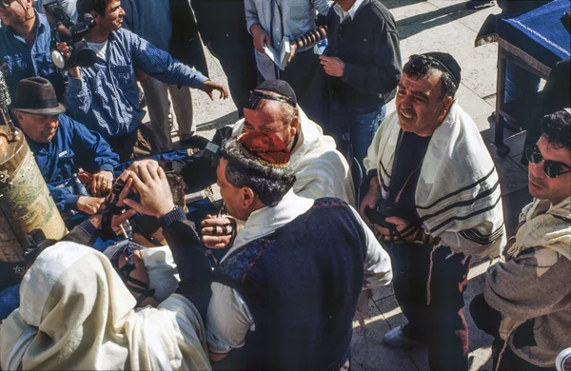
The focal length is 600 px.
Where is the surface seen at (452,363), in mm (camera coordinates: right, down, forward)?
(897, 959, 3232)

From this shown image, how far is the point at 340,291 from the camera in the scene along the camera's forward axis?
229 cm

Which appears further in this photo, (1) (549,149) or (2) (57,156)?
(2) (57,156)

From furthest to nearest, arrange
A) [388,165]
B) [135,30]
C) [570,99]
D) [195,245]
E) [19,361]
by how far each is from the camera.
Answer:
[135,30], [570,99], [388,165], [195,245], [19,361]

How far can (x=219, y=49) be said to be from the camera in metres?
5.15

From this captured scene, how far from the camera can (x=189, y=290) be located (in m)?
2.26

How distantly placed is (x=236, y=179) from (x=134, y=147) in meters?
2.53

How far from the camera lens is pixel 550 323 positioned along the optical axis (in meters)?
2.66

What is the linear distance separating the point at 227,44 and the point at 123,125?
137cm

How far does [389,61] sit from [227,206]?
186cm

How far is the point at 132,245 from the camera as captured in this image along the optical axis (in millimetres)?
2617

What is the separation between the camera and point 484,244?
293 cm

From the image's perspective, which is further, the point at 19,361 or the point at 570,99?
the point at 570,99

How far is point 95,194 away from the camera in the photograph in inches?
132

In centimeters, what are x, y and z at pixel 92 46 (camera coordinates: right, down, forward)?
(-127, -92, 397)

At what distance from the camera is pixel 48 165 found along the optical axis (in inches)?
140

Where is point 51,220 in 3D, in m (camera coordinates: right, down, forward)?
(-0.92, 0.14, 2.36)

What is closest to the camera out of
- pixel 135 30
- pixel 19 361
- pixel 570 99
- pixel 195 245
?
pixel 19 361

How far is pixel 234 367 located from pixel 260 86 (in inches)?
55.6

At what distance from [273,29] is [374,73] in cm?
107

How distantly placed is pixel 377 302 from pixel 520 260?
5.03ft

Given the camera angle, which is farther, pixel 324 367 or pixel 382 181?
pixel 382 181

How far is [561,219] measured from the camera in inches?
95.4
